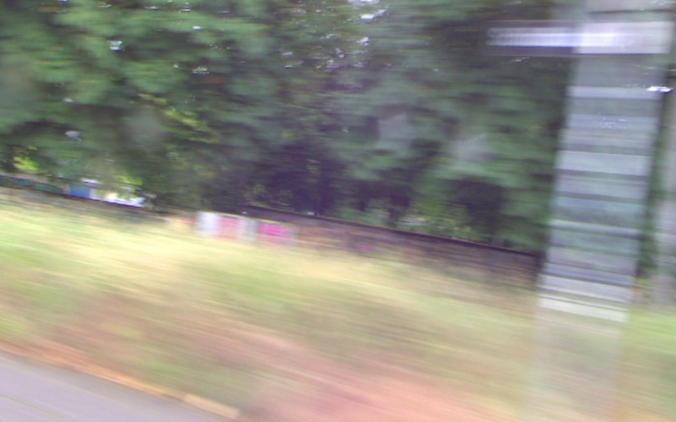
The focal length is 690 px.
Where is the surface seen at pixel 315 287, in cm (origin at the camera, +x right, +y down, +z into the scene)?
(-18, 61, 573)

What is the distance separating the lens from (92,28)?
12517 mm

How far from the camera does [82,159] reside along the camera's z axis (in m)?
13.3

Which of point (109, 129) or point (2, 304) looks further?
point (109, 129)

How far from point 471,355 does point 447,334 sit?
322 millimetres

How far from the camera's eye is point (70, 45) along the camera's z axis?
12365 millimetres

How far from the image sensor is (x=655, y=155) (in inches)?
497

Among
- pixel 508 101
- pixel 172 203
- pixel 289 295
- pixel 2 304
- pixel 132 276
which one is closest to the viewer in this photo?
pixel 132 276

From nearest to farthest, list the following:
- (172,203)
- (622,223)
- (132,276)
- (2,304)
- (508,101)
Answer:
(132,276)
(2,304)
(508,101)
(622,223)
(172,203)

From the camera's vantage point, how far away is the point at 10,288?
647 cm

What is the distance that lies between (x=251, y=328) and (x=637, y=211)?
934 centimetres

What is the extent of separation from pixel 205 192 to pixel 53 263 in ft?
66.7

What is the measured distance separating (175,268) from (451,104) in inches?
274

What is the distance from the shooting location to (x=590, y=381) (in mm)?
5575

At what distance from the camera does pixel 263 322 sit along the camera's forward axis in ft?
18.3

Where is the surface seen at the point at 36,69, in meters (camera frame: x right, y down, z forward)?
(-5.22, -2.35, 12.03)

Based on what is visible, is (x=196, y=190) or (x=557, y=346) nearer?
(x=557, y=346)

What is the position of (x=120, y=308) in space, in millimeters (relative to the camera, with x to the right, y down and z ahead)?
(-1918, 832, 6060)

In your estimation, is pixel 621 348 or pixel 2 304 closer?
pixel 621 348

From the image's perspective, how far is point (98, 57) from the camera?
1228cm

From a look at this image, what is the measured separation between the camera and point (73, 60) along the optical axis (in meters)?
12.5

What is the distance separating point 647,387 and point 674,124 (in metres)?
10.0

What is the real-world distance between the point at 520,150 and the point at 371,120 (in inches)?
107
